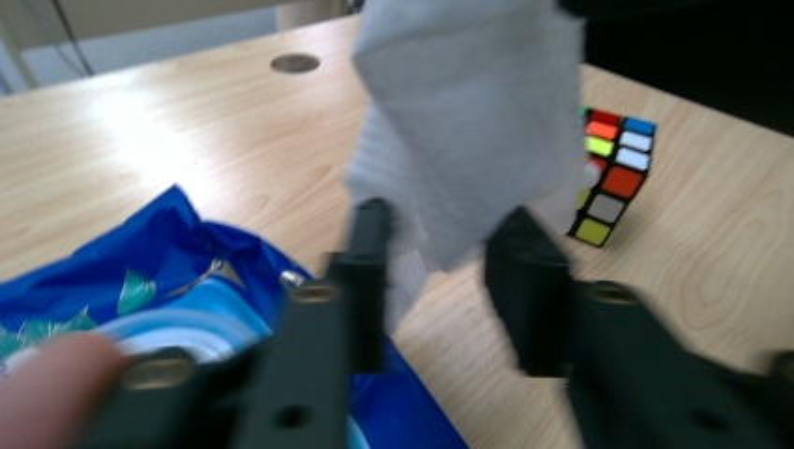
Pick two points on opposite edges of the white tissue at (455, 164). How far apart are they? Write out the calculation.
Actual size ≈ 6.3 cm
Endpoints: (351, 164), (583, 164)
Size in pixels = 583 - 351 = 232 px
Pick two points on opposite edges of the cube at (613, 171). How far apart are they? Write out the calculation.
Actual size ≈ 7.4 cm
Endpoints: (604, 243), (620, 117)
Size in pixels = sqrt((620 - 604)^2 + (243 - 117)^2) = 127 px
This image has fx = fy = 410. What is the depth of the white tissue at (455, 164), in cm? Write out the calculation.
Distance = focal length * actual size / size in pixels = 410 * 6.3 / 232 = 11.1 cm
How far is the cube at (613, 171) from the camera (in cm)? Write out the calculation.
Distance = focal length * actual size / size in pixels = 410 * 7.4 / 127 = 23.9 cm
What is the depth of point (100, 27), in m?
1.234
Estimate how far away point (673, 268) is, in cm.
23.1
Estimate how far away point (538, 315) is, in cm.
7.9
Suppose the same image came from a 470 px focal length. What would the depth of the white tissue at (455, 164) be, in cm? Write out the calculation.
Distance = focal length * actual size / size in pixels = 470 * 6.3 / 232 = 12.8 cm
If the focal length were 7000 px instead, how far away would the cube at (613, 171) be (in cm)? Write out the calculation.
Distance = focal length * actual size / size in pixels = 7000 * 7.4 / 127 = 407.9 cm
